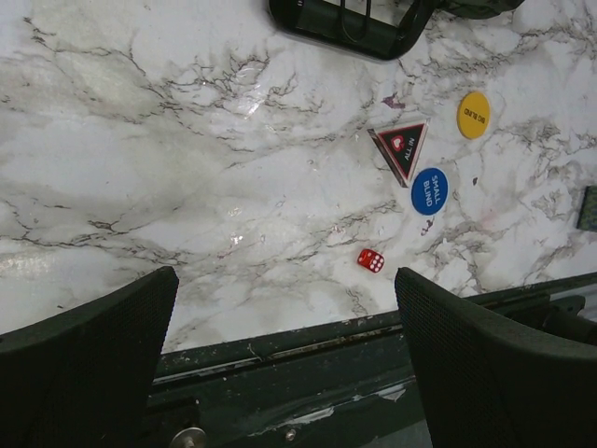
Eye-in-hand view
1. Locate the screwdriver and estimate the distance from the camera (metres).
not in frame
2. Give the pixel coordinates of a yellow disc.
(474,115)
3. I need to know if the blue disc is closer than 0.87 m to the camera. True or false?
true
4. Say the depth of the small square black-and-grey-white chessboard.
not in frame
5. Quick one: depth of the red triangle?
0.343 m
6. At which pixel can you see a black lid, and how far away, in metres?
can't see any black lid
